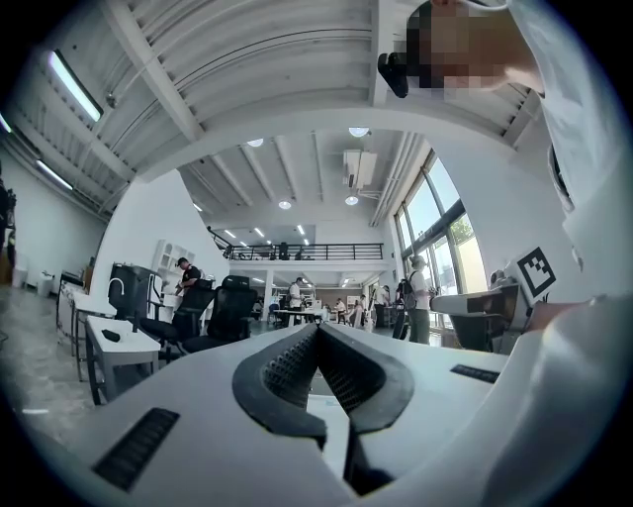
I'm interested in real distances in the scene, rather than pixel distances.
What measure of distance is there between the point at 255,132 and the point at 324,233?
6.295 m

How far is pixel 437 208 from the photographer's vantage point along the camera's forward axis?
10.547ft

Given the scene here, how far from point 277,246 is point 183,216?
4.668 metres

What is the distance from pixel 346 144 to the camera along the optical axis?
4.728m

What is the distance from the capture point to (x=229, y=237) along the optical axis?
8347 mm

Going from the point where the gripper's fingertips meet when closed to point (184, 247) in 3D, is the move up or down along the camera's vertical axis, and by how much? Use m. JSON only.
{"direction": "up", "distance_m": 0.171}

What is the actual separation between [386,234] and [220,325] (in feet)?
22.645

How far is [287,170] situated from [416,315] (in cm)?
667.2

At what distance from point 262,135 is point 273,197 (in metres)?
6.951

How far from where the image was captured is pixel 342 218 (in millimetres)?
7528

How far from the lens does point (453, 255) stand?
2720 mm

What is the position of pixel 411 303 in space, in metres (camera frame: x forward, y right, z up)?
(1.823, 1.315, -0.727)

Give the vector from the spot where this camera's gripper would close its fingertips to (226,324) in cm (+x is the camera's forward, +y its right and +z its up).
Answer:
(128.7, -102.1, -75.0)

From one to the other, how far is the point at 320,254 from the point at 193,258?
5.125m

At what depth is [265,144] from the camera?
15.922 feet

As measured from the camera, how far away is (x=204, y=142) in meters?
1.159

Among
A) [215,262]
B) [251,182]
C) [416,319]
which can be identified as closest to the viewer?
[416,319]

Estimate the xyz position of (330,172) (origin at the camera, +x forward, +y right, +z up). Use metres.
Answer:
(6.068, 0.567, 3.456)

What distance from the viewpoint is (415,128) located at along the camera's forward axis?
1.035 m

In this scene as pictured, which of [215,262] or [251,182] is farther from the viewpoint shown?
[251,182]

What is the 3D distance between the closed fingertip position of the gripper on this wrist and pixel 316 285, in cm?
712.5

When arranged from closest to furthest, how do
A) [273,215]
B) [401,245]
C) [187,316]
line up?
[187,316]
[401,245]
[273,215]

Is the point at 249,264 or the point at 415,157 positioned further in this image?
the point at 249,264

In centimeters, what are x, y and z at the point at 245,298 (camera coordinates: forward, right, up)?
(159.0, -83.7, -54.6)

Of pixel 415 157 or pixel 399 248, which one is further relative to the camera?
pixel 399 248

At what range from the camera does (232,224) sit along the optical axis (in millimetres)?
7863

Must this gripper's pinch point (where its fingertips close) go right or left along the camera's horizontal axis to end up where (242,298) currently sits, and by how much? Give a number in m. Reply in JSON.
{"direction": "left", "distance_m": 0.879}
